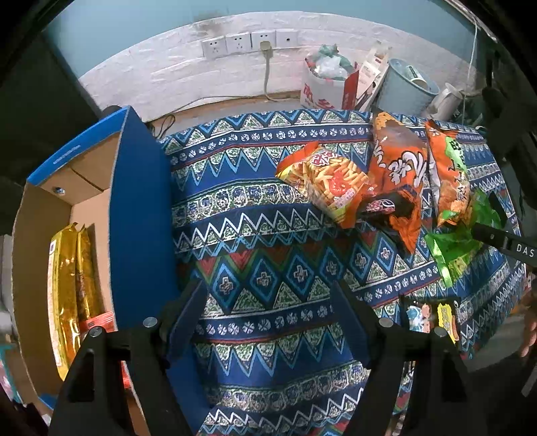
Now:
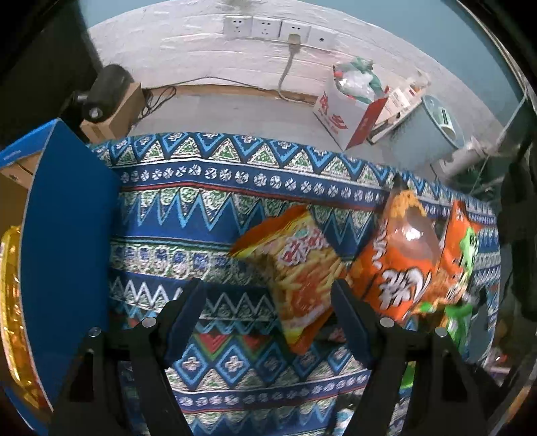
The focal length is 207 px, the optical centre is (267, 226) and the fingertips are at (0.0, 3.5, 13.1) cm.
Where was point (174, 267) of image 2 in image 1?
[235, 200]
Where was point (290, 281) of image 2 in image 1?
[323, 174]
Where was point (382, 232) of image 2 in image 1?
[376, 145]
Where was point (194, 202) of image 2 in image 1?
[239, 156]
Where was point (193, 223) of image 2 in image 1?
[242, 168]
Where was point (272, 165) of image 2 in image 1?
[286, 124]
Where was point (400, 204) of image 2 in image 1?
[380, 120]
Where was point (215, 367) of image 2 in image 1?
[285, 279]
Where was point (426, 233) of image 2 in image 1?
[407, 133]
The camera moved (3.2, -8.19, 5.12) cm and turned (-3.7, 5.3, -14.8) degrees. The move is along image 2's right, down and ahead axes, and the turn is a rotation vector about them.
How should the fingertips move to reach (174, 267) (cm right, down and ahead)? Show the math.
Match in image 1: (235, 200)
Lens distortion: small
Corrected for the turn = (235, 200) rotated by (3.7, -5.3, 14.8) degrees = (225, 176)
Disparity in y = 176 - 267 = -91 px
Pixels from centre = 176 - 226 = -50 px
Depth = (focal length * move down - pixels from centre * move ahead) / disparity = (207 * (-8.19) - (-50) * 5.12) / (-91) = (-1695.33 - (-256)) / (-91) = -1439.33 / (-91) = 15.8 cm
Right of the camera: about -7.8 cm
Down from the camera: about 3.4 cm
Offset = (right, down, depth) - fingertips = (-7.8, 3.4, 15.8) - (0.0, 3.5, 13.1) = (-7.8, -0.1, 2.7) cm
Is that point where the fingertips would close? no
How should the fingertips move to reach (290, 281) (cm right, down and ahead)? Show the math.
Match in image 1: (323, 174)
Lens distortion: small
Corrected for the turn = (323, 174) rotated by (3.7, -5.3, 14.8) degrees = (317, 175)
Disparity in y = 175 - 281 = -106 px
Pixels from centre = 175 - 226 = -51 px
Depth = (focal length * move down - pixels from centre * move ahead) / disparity = (207 * (-8.19) - (-51) * 5.12) / (-106) = (-1695.33 - (-261.12)) / (-106) = -1434.21 / (-106) = 13.5 cm
Right of the camera: about 1.6 cm
Down from the camera: about 3.8 cm
Offset = (right, down, depth) - fingertips = (1.6, 3.8, 13.5) - (0.0, 3.5, 13.1) = (1.6, 0.3, 0.4) cm
Is that point where the fingertips would close? yes
